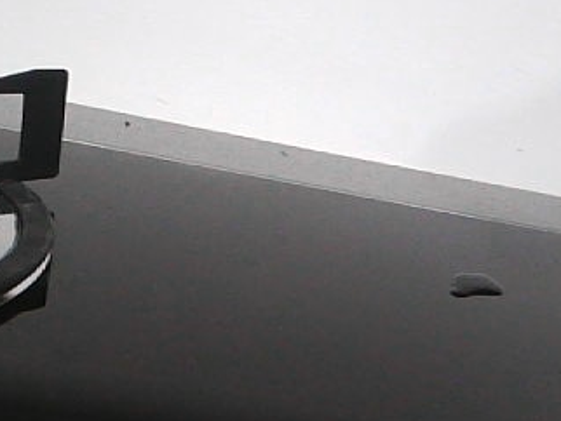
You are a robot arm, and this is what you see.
So how far away from us is the spot at pixel 197,40 in this picture in cm? Answer: 54.5cm
For this image, determine the depth of the spot at pixel 443,100. (Unit: cm) Answer: 56.1cm
Camera distance of the spot at pixel 302,53 in cm? Answer: 54.9cm
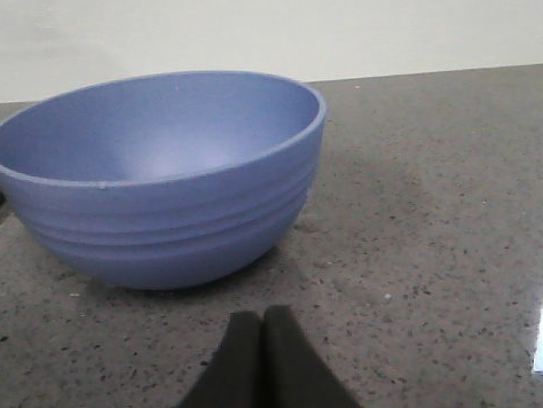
So how far away from us is the spot at pixel 242,264 in this picture in cm? Answer: 23.9cm
For this image, determine the depth of the spot at pixel 239,193. (Unit: cm) Answer: 20.2cm
Camera distance of the spot at pixel 89,132 in cm? Answer: 30.5cm
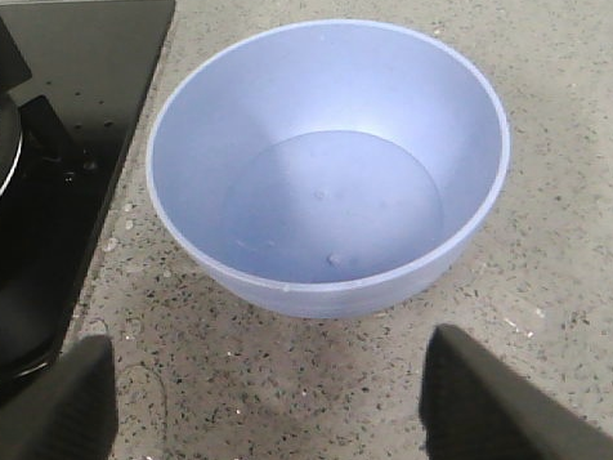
So how far away from us is the blue bowl at 327,166 in this picture in cm? Answer: 32.9cm
For this image, determine the depth of the spot at pixel 581,80. (Unit: cm) Answer: 36.4cm
Camera distance of the spot at pixel 349,370 in cm? Answer: 27.9cm
